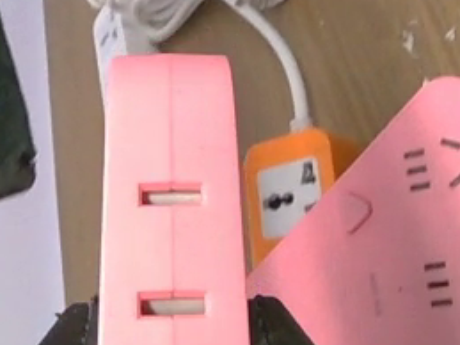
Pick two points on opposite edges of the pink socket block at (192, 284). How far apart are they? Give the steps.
Physical span ≈ 1.6 cm
Edge pixels: (100, 284), (244, 284)
Apparent span = 244 - 100 = 144 px
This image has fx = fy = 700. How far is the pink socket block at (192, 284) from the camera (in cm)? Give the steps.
Distance from the camera = focal length · physical span / apparent span = 700 · 1.6 / 144 = 7.8 cm
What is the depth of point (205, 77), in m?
0.09
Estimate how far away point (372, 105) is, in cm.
34.0
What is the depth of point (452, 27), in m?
0.30
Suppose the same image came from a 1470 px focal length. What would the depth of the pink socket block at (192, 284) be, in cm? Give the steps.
Distance from the camera = focal length · physical span / apparent span = 1470 · 1.6 / 144 = 16.3 cm
